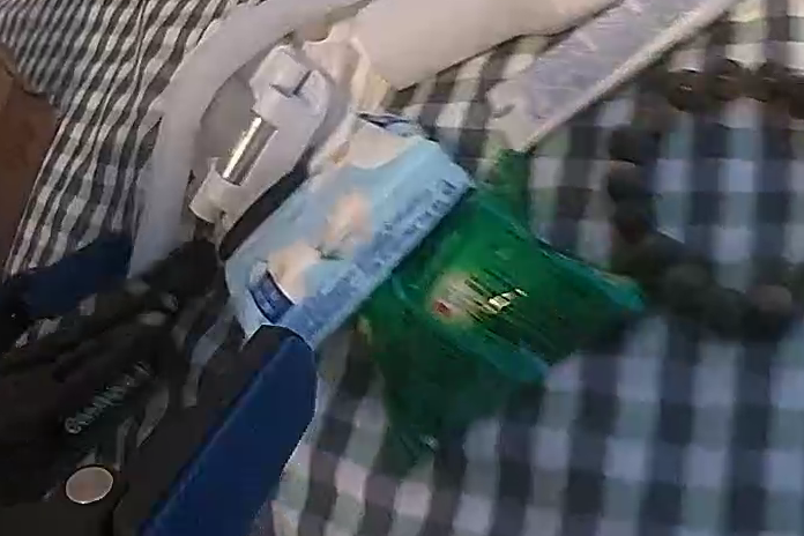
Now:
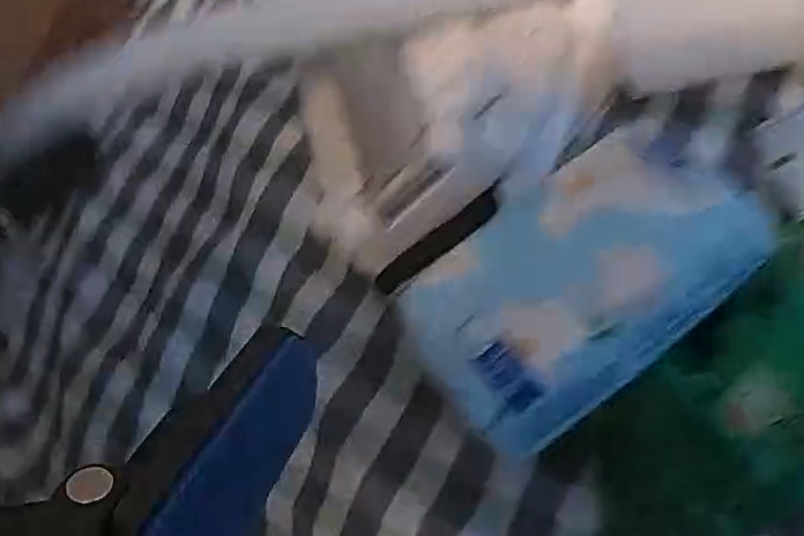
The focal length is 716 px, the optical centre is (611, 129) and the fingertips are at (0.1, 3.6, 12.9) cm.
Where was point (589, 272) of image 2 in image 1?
[325, 213]
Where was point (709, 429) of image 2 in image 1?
[429, 327]
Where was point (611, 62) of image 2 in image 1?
[374, 66]
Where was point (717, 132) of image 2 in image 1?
[462, 100]
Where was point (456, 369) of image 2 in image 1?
[242, 298]
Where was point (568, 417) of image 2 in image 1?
[320, 327]
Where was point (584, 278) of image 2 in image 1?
[321, 219]
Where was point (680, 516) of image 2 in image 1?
[428, 406]
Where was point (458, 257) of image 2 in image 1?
[259, 228]
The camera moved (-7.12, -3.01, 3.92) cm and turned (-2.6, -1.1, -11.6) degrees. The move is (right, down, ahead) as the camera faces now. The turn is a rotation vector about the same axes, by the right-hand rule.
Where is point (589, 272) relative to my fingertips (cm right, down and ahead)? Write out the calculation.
In image 1: (325, 213)
Lens distortion: too large to triangulate
Depth: about 14.3 cm
Right of the camera = (x - centre x) * depth / focal length = (589 - 611) * 14.3 / 716 = -0.4 cm
Down from the camera = (y - centre y) * depth / focal length = (272 - 129) * 14.3 / 716 = 2.9 cm
Offset = (right, down, depth) - fingertips = (-0.4, 2.9, 14.3) - (0.1, 3.6, 12.9) = (-0.5, -0.7, 1.4) cm
Is that point where the fingertips would close? no
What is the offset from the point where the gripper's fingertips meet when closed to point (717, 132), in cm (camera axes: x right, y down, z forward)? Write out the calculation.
In image 1: (462, 100)
Lens distortion: small
With the camera's turn undone = (462, 100) rotated by (2.6, 1.1, 11.6) degrees = (488, 40)
Shift in x = 488 - 717 = -229 px
Pixels from centre = 488 - 611 = -123 px
Depth = (focal length * move right - pixels from centre * move ahead) / shift = (716 * (-7.12) - (-123) * 3.92) / (-229) = (-5097.92 - (-482.16)) / (-229) = -4615.76 / (-229) = 20.2 cm
Right of the camera = (x - centre x) * depth / focal length = (717 - 611) * 20.2 / 716 = 3.0 cm
Down from the camera = (y - centre y) * depth / focal length = (132 - 129) * 20.2 / 716 = 0.1 cm
Offset = (right, down, depth) - fingertips = (3.0, 0.1, 20.2) - (0.1, 3.6, 12.9) = (2.9, -3.5, 7.3) cm
Is that point where the fingertips would close? no
